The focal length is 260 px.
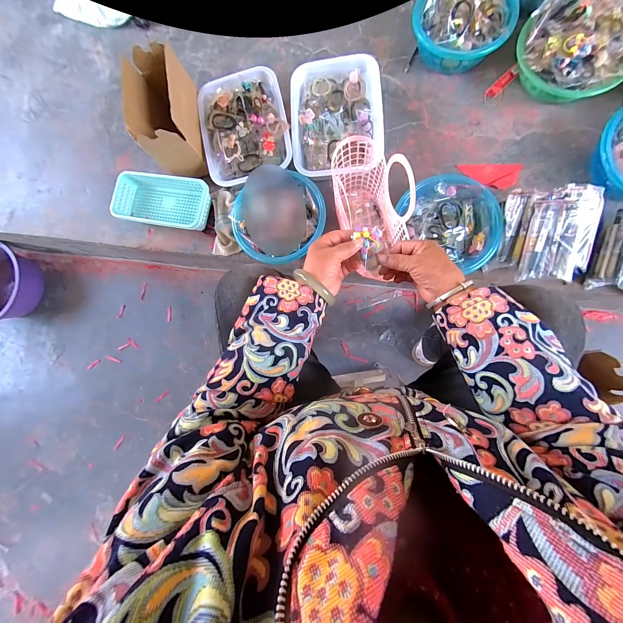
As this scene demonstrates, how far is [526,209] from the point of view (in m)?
0.54

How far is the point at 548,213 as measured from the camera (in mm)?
505

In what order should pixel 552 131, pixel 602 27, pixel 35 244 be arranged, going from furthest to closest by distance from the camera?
pixel 35 244 → pixel 552 131 → pixel 602 27

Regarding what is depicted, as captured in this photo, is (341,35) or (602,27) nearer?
(602,27)

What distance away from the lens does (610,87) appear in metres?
0.57

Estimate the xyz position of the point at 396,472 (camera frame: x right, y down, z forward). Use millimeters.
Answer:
(52, 99, 161)

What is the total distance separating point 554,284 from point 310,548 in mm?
786

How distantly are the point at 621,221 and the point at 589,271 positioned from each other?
11.4 centimetres

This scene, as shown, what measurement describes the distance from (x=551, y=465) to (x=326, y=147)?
2.253ft

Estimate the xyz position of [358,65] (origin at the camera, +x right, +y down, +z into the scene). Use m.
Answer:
(0.116, -0.603, 0.641)

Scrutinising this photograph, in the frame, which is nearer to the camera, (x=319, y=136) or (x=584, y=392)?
(x=584, y=392)

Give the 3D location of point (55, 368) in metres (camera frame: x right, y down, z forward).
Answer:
(-0.929, 0.209, 0.950)

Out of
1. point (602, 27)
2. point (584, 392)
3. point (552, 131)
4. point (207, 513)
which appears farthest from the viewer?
point (552, 131)

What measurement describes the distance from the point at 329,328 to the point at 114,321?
2.458ft

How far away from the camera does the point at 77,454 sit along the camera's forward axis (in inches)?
36.34

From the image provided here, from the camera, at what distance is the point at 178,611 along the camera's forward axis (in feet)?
0.44

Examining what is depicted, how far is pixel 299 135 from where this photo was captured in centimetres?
64.8

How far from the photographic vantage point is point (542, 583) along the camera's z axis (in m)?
0.11

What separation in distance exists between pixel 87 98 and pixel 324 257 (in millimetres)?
992

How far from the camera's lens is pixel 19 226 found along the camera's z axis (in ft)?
2.55

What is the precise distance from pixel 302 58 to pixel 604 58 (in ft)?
2.25

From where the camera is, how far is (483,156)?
651 millimetres
